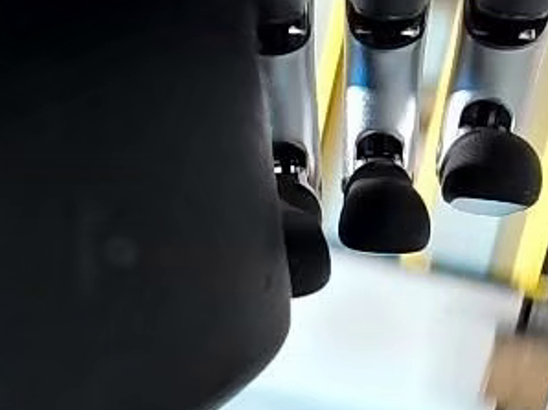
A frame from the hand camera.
Point 35,92 lies at roughly 50 millimetres from the camera.
From point 396,241 to point 239,113 it is 90 millimetres.
The camera sees point 249,146 at a depth of 66 millimetres.
Measured from the camera, point 227,72 is 64 millimetres away.
Point 221,146 has a depth from the camera of 62 millimetres.
Point 239,113 is at a depth of 65 millimetres.
In this image, the depth of point 396,241 is roughly 145 millimetres.
